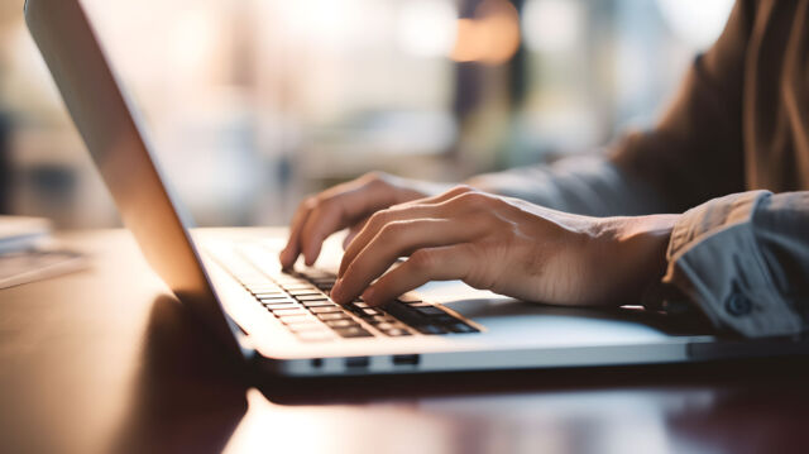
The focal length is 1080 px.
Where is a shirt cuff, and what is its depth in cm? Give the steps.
Location: (728, 267)
Endpoints: (694, 208), (766, 335)
Apparent size = sqrt((766 - 694)^2 + (335 - 208)^2) = 146 px
Real size ≈ 7.7 cm
Distance = focal length * real size / apparent size = 1080 * 7.7 / 146 = 57.0 cm
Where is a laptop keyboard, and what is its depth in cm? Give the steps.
Location: (329, 316)
Endpoints: (220, 261), (475, 331)
Apparent size = sqrt((475 - 220)^2 + (331 - 261)^2) = 264 px
Real size ≈ 14.3 cm
Distance = focal length * real size / apparent size = 1080 * 14.3 / 264 = 58.5 cm
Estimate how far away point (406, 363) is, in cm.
50.0
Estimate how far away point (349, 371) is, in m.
0.496
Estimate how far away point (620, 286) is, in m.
0.609
